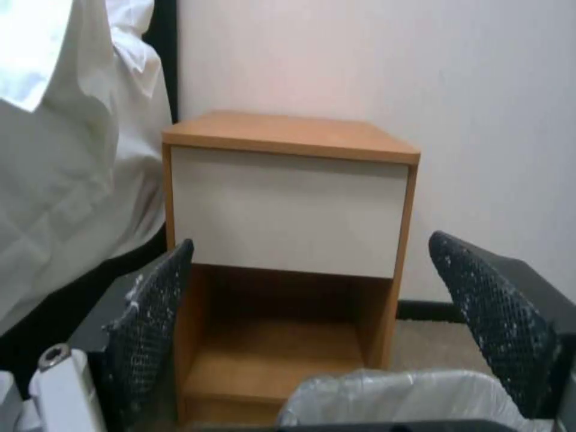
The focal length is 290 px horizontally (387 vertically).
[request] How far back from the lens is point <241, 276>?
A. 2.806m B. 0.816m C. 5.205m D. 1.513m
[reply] B. 0.816m
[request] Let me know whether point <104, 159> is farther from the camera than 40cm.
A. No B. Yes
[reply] A. No
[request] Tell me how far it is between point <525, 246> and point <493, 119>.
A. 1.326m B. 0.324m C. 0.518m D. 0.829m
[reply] B. 0.324m
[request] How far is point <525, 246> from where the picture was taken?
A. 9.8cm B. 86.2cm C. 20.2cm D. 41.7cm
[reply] B. 86.2cm
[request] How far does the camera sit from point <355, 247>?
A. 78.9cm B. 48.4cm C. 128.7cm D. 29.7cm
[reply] B. 48.4cm
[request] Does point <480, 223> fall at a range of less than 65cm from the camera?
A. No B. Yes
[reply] A. No
